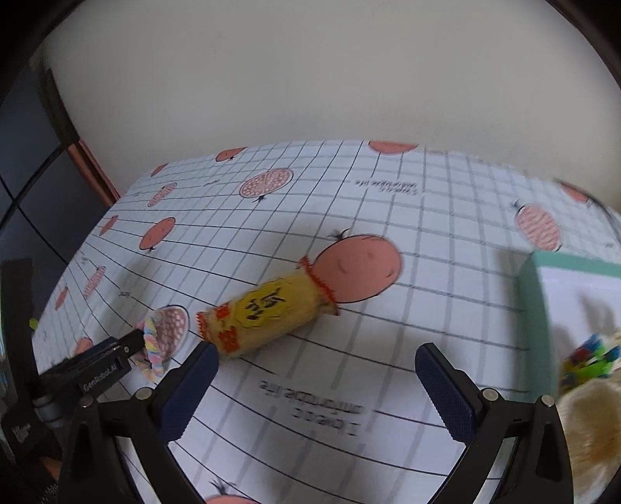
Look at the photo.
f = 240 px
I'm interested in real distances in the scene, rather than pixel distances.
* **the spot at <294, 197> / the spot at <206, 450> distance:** 24.9 cm.
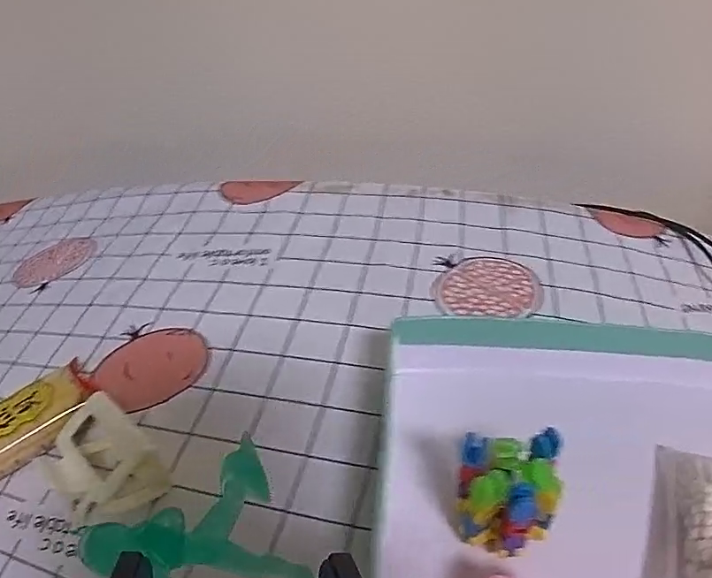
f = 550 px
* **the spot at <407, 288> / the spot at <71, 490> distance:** 21.3 cm.
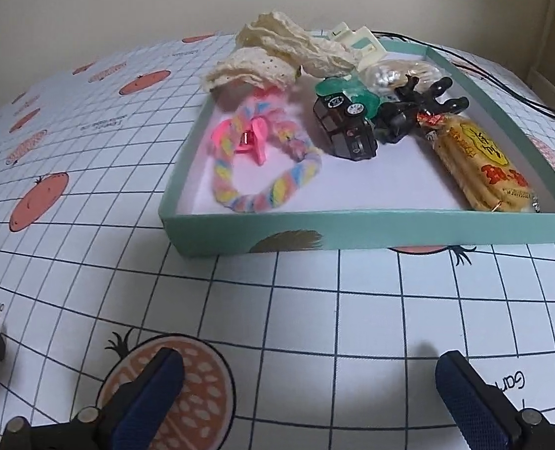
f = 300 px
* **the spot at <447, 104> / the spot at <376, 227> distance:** 15.3 cm.
